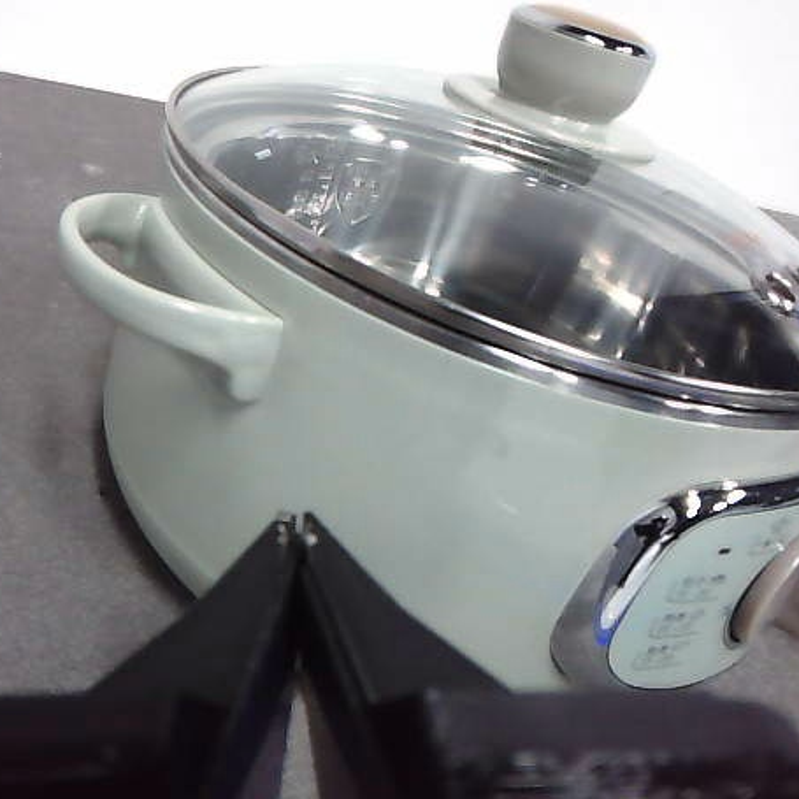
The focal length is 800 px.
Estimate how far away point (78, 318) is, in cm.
39.0
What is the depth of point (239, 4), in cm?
70.4
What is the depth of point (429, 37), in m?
0.764
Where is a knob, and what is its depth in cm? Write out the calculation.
Location: (569, 62)
Edge pixels: (501, 41), (639, 87)
Size in the image = √((639 - 501)² + (87 - 41)²) = 145 px
Actual size ≈ 4.4 cm
Distance = focal length · actual size / size in the image = 800 · 4.4 / 145 = 24.3 cm
